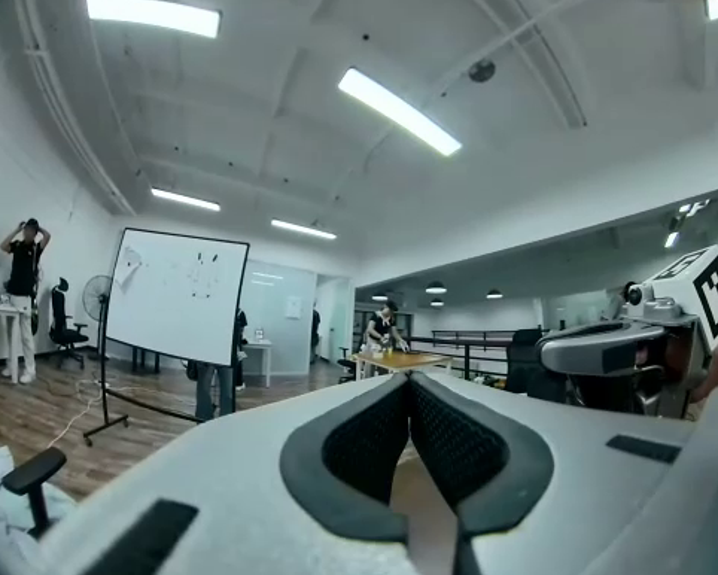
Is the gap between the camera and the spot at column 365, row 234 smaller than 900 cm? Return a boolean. true
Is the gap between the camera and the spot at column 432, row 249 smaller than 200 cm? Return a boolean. false
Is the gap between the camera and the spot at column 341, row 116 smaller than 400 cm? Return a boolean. true
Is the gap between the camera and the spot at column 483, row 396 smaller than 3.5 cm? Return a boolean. false
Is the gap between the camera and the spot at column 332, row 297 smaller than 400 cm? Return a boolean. false
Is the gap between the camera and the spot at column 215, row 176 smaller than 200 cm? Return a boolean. false
